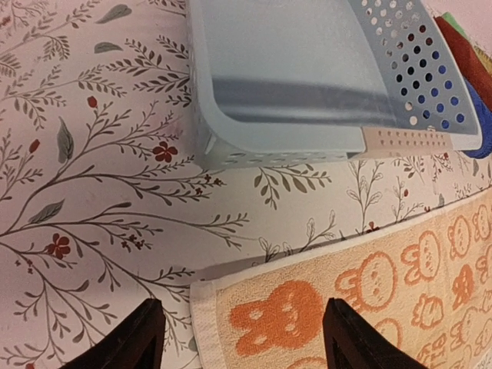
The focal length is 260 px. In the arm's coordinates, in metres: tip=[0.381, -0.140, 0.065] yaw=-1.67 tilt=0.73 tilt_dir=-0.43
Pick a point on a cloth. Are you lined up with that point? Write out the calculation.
Cloth: pixel (416, 277)
Where the gripper would land if it went straight down: (216, 288)
Offset right in the picture ≈ 0.183 m
Offset up in the picture ≈ -0.012 m (measured parallel to the ground, though from here the point appears above the landing spot)
Picture right, in the arm's axes = (cos(yaw), sin(yaw)) = (cos(-1.67), sin(-1.67)) = (-0.099, -0.995)
Picture up, in the arm's axes = (-sin(yaw), cos(yaw)) = (0.995, -0.099)
Move = offset right × picture right + offset up × picture up = 0.183 × (-0.099, -0.995) + (-0.012) × (0.995, -0.099) = (-0.030, -0.181) m
New position = tip + move = (0.381, -0.140) + (-0.030, -0.181) = (0.351, -0.321) m
Distance to move = √((-0.030)² + (-0.181)²) = 0.183 m
Lined up (within 0.02 m)? 0.183 ≥ 0.02, so no
